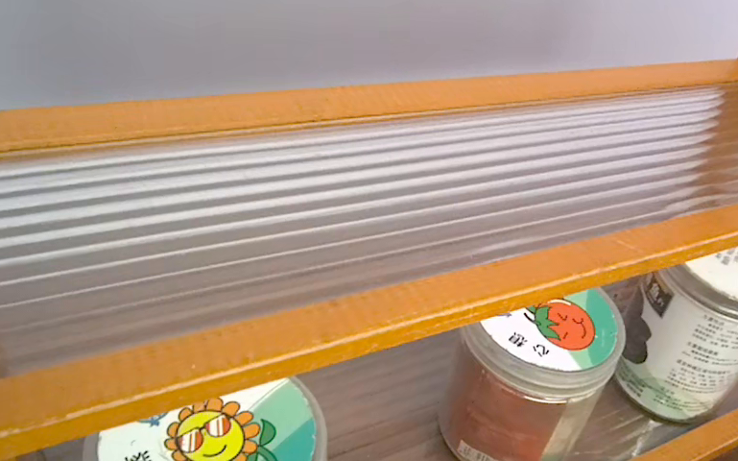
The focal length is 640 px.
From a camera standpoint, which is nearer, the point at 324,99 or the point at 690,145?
the point at 324,99

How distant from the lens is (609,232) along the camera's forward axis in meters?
0.279

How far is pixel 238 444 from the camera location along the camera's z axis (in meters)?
0.241

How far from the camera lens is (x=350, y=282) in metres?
0.237

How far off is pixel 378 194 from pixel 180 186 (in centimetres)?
7.5

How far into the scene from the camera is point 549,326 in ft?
1.014

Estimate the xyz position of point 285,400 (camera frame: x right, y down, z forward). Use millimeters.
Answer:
(-31, 65, 257)

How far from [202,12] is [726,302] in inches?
15.11

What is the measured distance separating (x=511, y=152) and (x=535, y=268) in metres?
0.083

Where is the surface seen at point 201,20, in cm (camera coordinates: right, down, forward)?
(-10.7, -12.6, 49.8)

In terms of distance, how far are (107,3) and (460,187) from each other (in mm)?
297

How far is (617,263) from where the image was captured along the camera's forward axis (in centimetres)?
25.9

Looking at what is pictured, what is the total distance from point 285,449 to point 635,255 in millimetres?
162

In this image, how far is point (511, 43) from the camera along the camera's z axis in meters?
0.580

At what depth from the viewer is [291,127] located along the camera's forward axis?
30.4cm

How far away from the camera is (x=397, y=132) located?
31.6 cm

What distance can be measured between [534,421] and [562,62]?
38.7cm

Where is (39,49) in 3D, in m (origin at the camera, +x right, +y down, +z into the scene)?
(-0.202, -0.100, 0.480)

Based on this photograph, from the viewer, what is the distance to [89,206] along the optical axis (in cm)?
24.8
